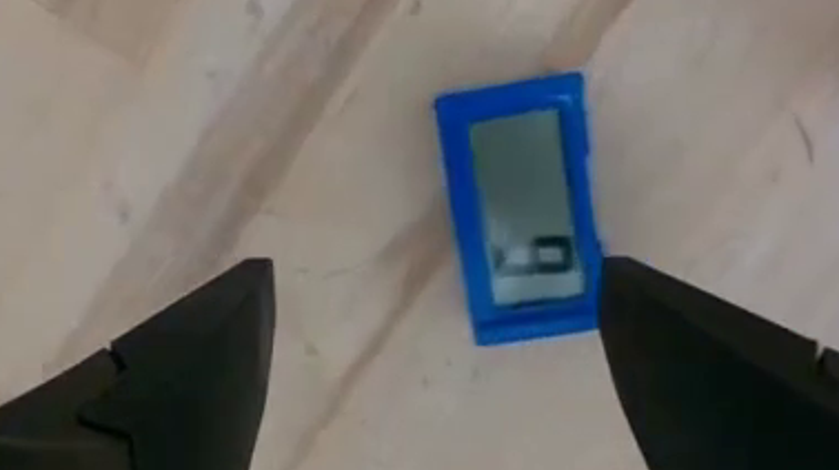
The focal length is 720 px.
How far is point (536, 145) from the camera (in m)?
0.170
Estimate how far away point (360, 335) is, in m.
0.186
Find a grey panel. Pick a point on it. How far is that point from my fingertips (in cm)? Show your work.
Where the fingertips would meet: pixel (432, 286), depth ≈ 10.9 cm
Grey panel: pixel (524, 240), depth ≈ 17.3 cm
Ahead = object depth - fingertip depth = 17.3 - 10.9 = 6.4 cm
Right of the fingertips ≈ 2.9 cm
Down from the fingertips ≈ 0.0 cm
Straight-line distance = √(ahead² + right² + down²) = √(6.4² + 2.9² + 0.0²) = 7.0 cm
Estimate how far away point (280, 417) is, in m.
0.192
